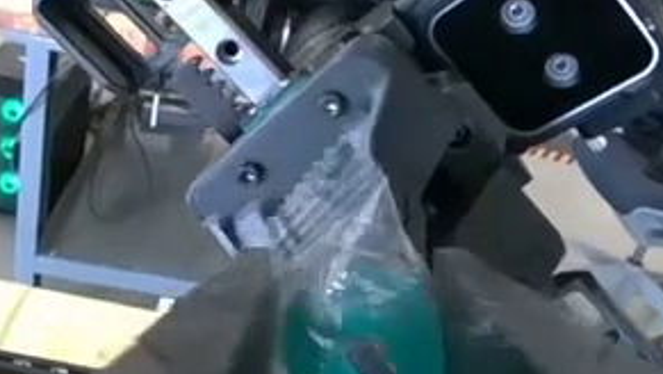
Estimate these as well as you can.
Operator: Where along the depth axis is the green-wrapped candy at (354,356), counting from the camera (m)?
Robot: 0.102
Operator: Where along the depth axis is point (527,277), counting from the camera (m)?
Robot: 0.177
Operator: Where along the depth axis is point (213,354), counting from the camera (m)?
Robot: 0.071
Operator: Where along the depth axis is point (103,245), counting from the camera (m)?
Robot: 1.874
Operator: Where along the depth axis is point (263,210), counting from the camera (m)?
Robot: 0.167
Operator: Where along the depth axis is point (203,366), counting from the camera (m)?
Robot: 0.069
